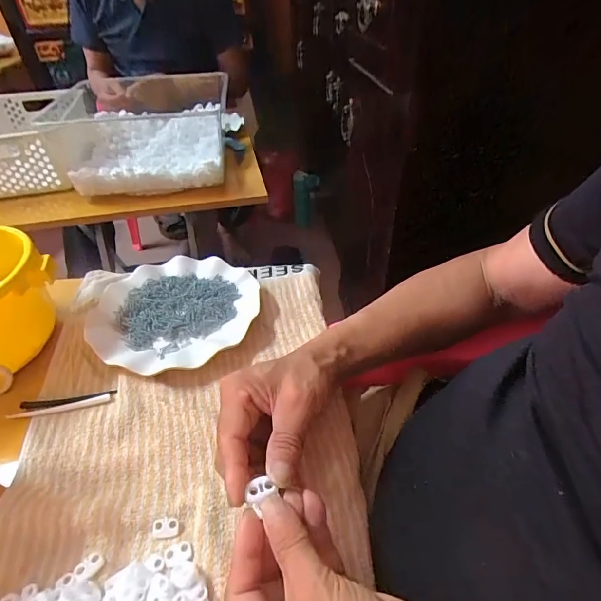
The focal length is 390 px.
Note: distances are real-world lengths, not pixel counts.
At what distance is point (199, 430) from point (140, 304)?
185 mm

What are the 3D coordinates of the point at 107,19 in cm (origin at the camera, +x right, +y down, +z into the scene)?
(-52.7, -76.7, 106.2)

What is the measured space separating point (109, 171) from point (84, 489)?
52.8cm

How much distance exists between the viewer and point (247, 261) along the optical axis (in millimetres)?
1455

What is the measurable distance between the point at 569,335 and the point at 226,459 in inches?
9.05

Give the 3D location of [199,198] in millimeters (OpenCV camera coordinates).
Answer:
(-182, -183, 702)

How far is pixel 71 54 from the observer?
1.473 m

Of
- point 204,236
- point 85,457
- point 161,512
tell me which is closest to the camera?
point 161,512

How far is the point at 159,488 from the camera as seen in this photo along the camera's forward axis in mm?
311

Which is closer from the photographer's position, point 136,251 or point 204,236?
point 204,236

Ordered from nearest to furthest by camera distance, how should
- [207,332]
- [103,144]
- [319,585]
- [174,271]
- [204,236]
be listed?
[319,585], [207,332], [174,271], [103,144], [204,236]

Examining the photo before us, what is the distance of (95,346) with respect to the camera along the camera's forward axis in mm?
398

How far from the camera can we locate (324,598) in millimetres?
191

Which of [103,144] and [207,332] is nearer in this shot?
[207,332]

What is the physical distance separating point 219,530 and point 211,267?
306 millimetres

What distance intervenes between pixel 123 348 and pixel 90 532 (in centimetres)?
17.3

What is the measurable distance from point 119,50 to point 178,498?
1.297 meters

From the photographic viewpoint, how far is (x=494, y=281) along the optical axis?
39.3cm

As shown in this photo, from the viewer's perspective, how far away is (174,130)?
0.801 m

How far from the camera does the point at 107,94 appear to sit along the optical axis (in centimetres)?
100.3

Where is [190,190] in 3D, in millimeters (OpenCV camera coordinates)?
(-201, -202, 713)

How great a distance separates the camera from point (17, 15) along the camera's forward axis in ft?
4.653
